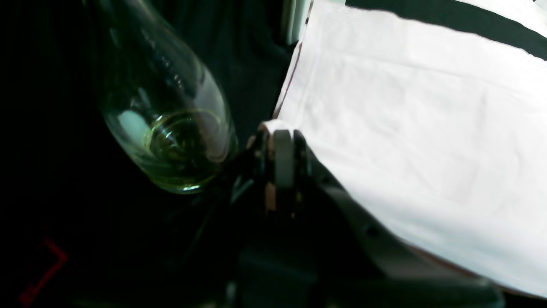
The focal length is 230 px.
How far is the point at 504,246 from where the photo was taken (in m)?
0.213

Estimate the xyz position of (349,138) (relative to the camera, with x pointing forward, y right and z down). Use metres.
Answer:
(0.266, 0.082, -0.020)

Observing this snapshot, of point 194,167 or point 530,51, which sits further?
point 530,51

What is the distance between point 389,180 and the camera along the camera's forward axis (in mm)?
237

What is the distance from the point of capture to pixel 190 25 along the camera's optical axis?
0.312 meters

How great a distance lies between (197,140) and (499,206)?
308 mm

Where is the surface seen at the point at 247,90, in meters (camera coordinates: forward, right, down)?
(0.293, -0.038, -0.083)

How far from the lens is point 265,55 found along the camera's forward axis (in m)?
0.312

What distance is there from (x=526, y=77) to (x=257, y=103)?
1.206 ft

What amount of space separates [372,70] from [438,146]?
0.129 meters

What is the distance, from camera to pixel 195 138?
222 mm

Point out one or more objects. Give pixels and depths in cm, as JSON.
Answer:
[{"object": "T-shirt", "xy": [406, 107], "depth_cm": 29.0}, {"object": "bottle", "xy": [171, 128], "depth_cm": 22.4}]

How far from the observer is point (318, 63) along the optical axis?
1.041 feet

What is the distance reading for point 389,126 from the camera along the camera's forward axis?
27.6 centimetres

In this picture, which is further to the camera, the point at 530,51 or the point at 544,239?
the point at 530,51

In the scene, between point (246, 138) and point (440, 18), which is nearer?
point (246, 138)

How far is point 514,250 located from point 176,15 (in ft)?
1.534

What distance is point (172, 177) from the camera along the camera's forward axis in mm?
214
